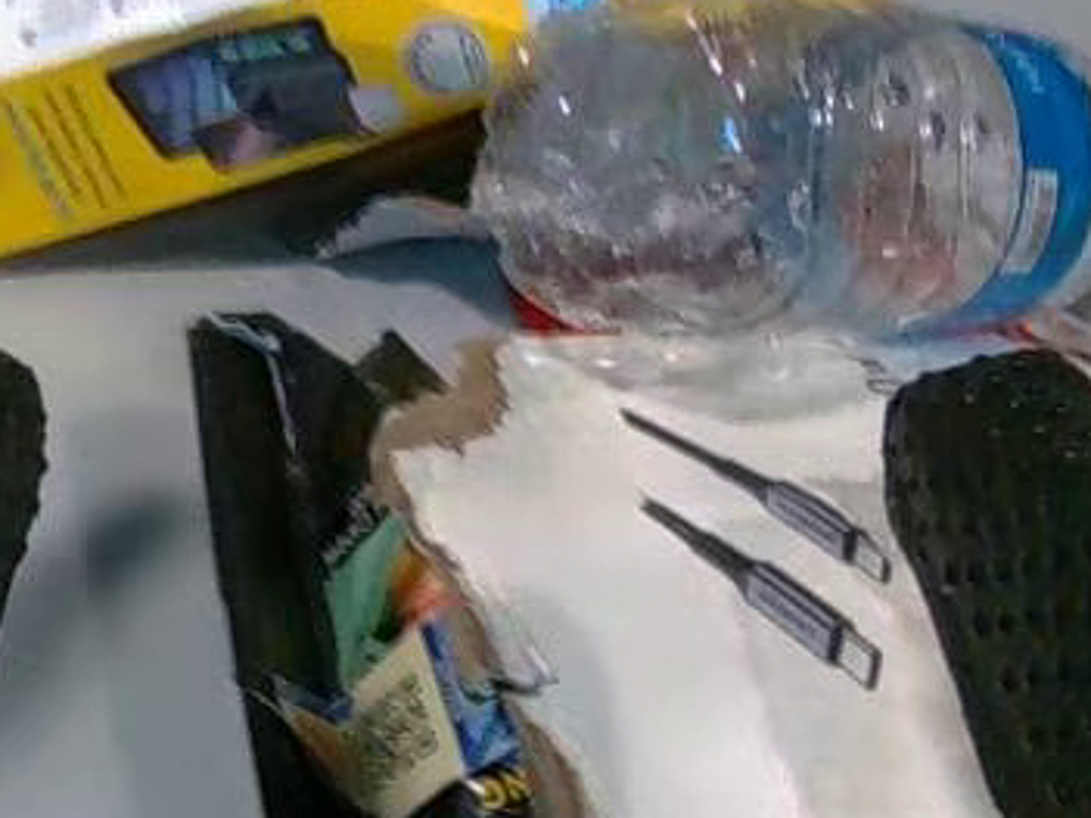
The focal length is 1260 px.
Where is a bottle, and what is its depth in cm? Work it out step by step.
Pixel: (719, 153)
Edge pixels: (841, 330), (851, 3)
Size in pixels = sqrt((851 - 841)^2 + (330 - 3)^2) = 327 px
Physical size ≈ 5.0 cm
Distance from the camera = focal length * physical size / size in pixels = 1260 * 5.0 / 327 = 19.3 cm
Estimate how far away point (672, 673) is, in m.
0.127
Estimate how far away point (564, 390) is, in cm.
17.5
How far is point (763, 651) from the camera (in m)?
0.127
